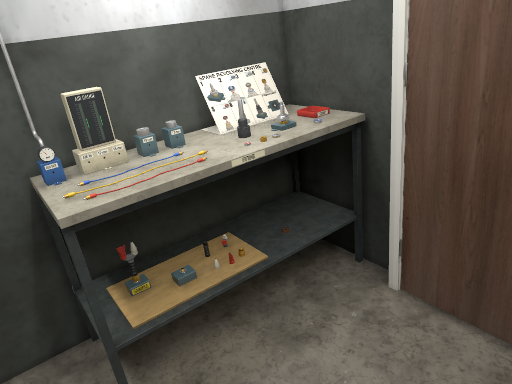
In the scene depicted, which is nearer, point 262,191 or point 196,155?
point 196,155

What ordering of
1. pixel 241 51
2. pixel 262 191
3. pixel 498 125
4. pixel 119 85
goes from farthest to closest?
pixel 262 191 → pixel 241 51 → pixel 119 85 → pixel 498 125

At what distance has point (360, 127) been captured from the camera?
1.905m

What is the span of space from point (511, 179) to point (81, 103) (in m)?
1.577

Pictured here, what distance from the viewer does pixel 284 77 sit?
221.3 cm

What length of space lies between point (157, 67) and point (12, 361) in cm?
145.4

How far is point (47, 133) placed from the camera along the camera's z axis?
156.7cm

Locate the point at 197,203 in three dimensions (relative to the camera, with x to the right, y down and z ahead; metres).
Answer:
(-0.313, 0.062, 2.077)

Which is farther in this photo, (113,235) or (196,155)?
(113,235)

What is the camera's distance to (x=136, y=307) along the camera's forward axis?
5.187 ft

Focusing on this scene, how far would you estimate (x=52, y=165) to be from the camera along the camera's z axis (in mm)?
1431

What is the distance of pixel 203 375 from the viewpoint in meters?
1.614

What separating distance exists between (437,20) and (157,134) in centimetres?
125.1

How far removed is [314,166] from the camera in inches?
91.07

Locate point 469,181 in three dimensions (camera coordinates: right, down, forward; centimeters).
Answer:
(80.9, -4.0, 147.2)

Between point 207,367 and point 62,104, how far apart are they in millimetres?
1245

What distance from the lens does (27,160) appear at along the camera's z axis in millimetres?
1548

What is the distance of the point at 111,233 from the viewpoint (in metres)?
1.833

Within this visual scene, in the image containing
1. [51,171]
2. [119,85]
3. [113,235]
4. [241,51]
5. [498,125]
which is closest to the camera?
[498,125]

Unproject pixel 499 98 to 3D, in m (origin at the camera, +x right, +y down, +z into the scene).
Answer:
(0.812, -0.312, 1.294)

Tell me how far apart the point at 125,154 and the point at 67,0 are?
0.623 metres

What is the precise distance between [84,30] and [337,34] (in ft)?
3.693

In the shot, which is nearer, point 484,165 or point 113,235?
point 484,165
